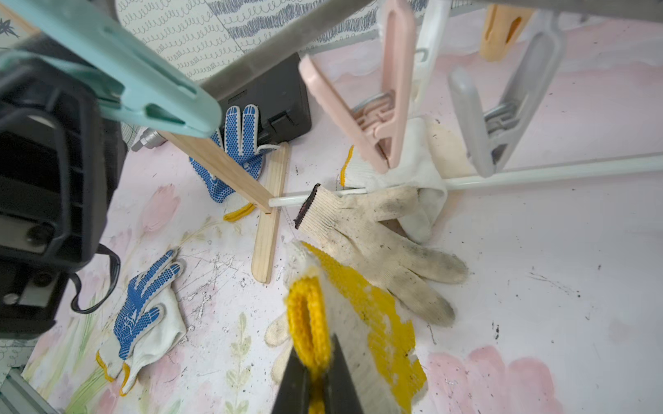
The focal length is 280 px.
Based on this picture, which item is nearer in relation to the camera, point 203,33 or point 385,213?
point 385,213

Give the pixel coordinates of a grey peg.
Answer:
(508, 110)

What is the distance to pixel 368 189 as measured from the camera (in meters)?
0.355

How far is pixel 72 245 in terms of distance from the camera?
105mm

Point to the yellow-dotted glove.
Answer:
[373,324]

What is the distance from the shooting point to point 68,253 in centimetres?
10.5

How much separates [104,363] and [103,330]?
0.239 feet

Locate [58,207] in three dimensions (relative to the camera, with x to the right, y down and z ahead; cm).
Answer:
(-10.7, 0.0, 9.9)

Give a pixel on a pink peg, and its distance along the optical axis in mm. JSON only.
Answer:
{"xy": [385, 102], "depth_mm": 110}

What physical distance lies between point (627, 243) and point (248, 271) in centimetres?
42.7

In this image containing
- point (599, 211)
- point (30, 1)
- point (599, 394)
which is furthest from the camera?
point (599, 211)

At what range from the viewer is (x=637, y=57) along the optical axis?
12.64 inches

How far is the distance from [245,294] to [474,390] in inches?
11.61

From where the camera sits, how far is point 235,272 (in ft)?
1.409

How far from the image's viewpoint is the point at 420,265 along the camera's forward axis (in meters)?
0.319

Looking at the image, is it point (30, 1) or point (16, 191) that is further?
point (16, 191)

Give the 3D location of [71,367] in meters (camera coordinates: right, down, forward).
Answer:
(-0.494, 0.285, 0.498)

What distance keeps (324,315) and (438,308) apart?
0.838 ft

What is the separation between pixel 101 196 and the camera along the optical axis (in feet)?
0.322

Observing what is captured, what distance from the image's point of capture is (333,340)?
83 millimetres
